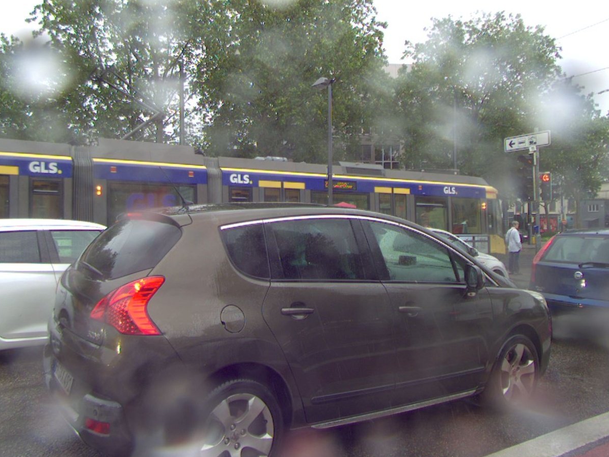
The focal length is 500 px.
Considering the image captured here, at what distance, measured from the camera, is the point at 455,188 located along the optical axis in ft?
60.9

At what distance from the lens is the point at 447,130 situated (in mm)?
46774

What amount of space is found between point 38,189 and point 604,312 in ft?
33.2

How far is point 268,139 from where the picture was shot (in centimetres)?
3423

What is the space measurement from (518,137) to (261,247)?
16.3 m

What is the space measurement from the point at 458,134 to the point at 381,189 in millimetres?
33493

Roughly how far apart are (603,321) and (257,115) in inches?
1152

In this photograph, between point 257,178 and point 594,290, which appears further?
point 257,178

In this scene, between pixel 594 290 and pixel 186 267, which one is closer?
pixel 186 267

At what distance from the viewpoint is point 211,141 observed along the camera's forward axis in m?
44.0

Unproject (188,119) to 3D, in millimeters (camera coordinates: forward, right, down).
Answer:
(39609, -9424, -8436)

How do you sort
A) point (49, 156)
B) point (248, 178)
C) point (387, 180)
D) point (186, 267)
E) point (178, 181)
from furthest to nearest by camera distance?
point (387, 180), point (248, 178), point (178, 181), point (49, 156), point (186, 267)

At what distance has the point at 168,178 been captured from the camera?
12.2 m

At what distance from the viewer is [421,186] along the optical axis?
17.6m

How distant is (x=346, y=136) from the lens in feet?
163

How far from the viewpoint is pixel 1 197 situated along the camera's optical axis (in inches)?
386

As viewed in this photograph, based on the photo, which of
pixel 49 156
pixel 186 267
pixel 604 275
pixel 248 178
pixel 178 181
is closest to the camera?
pixel 186 267

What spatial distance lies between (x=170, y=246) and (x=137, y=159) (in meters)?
9.81

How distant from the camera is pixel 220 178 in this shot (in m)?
13.0

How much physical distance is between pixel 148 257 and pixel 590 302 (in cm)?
587

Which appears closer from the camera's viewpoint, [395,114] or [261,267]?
[261,267]

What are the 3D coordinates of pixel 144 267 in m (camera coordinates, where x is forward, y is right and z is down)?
(2.58, -0.85, 0.20)

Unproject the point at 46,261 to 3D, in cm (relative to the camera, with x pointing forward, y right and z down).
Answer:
(515, -280, 35)
